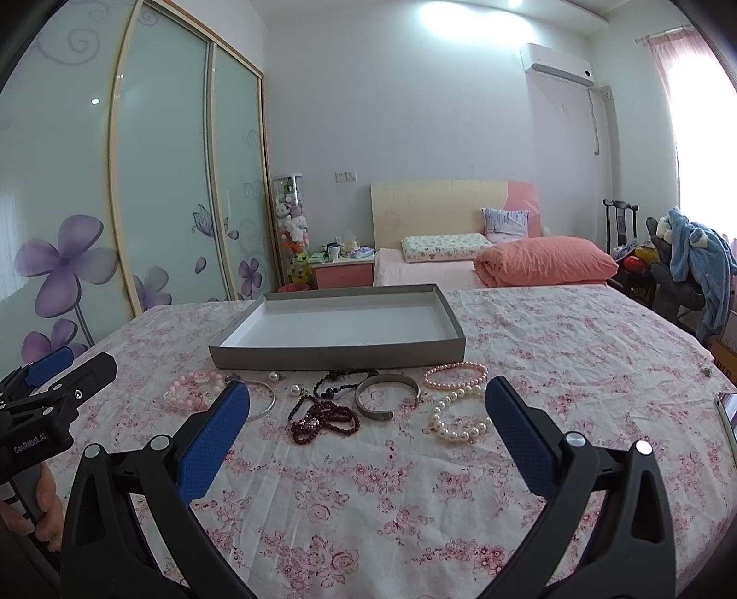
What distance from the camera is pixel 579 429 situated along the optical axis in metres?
0.186

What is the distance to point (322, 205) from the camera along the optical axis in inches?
91.40

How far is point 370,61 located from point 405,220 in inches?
59.45

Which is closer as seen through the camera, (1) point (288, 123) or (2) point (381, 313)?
(2) point (381, 313)

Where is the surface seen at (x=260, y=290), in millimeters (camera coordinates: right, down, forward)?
(-841, -64, 2116)

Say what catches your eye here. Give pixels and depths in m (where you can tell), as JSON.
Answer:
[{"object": "shallow grey box", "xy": [336, 357], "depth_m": 0.322}, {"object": "small pink pearl bracelet", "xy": [456, 374]}, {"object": "pink bead bracelet", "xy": [189, 392]}, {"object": "thin silver bangle", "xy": [265, 401]}, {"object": "grey metal cuff", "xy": [387, 396], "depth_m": 0.279}, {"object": "white pearl bracelet", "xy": [461, 417]}]

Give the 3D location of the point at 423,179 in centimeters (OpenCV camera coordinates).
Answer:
(46.1, -100.1, 219.6)

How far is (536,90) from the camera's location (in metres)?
1.781

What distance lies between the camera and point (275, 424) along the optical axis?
0.248 metres

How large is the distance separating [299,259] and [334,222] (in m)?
0.438

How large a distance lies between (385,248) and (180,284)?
5.247ft

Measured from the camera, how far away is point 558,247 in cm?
115.4

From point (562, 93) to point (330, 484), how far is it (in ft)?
10.883

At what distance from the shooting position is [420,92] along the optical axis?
6.323 feet

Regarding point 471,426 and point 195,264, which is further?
point 195,264

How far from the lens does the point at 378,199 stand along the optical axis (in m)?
2.213

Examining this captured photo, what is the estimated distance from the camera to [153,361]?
1.176 ft
